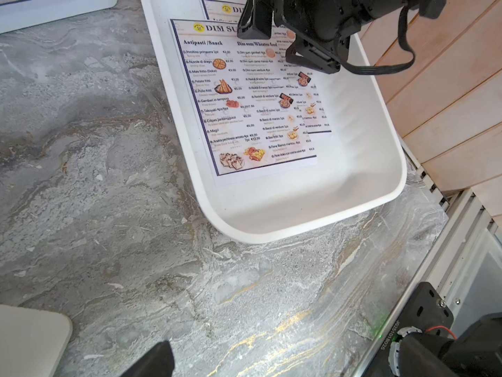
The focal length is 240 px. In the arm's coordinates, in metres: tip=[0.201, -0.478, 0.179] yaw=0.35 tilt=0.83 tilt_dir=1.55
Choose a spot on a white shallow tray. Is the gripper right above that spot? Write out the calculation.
White shallow tray: at (263, 209)
Where the gripper would land: (226, 314)
Gap right in the image ≈ 0.036 m
Gap up in the image ≈ 0.107 m
Image right, in the arm's axes = (cos(yaw), sin(yaw)) = (cos(0.35), sin(0.35)) = (0.939, 0.343)
Image up, in the arm's axes = (-sin(yaw), cos(yaw)) = (-0.343, 0.939)
Move = gap right * image right + gap up * image up = 0.036 * (0.939, 0.343) + 0.107 * (-0.343, 0.939) = (-0.003, 0.113) m
Goal = tip + move = (0.201, -0.478) + (-0.003, 0.113) = (0.198, -0.365) m
Distance to move = sqrt((-0.003)^2 + 0.113^2) = 0.113 m
Lined up (within 0.02 m)? 0.113 >= 0.02, so no
